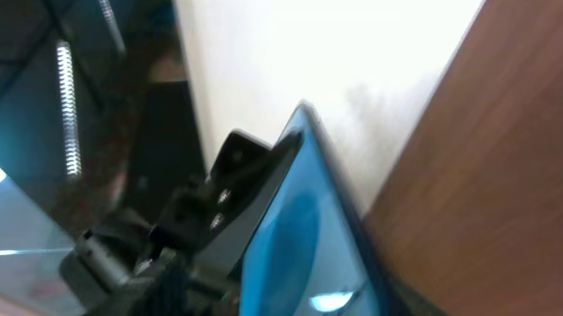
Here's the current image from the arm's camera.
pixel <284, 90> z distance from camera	49 cm
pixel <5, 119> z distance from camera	221 cm
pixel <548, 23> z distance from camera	32 cm
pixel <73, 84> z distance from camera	226 cm
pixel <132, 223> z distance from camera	26 cm
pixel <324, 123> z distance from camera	56 cm
